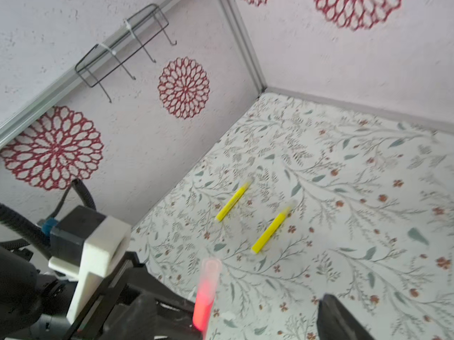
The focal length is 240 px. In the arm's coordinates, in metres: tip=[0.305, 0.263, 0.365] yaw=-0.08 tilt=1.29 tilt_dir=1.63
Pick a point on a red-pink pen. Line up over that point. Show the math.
Red-pink pen: pixel (204, 310)
Spot straight below the gripper: below the image
Error right in the image ≈ -0.074 m
Error up in the image ≈ 0.034 m
Image right, in the arm's axes = (cos(yaw), sin(yaw)) = (cos(-0.08), sin(-0.08)) = (0.997, -0.080)
Image up, in the arm's axes = (-sin(yaw), cos(yaw)) = (0.080, 0.997)
Move = error right × image right + error up × image up = -0.074 × (0.997, -0.080) + 0.034 × (0.080, 0.997) = (-0.071, 0.040) m
Target = tip + move = (0.305, 0.263) + (-0.071, 0.040) = (0.234, 0.303) m
Distance to move = √((-0.071)² + 0.040²) = 0.081 m
Already lined up (within 0.02 m)? 0.081 ≥ 0.02, so no
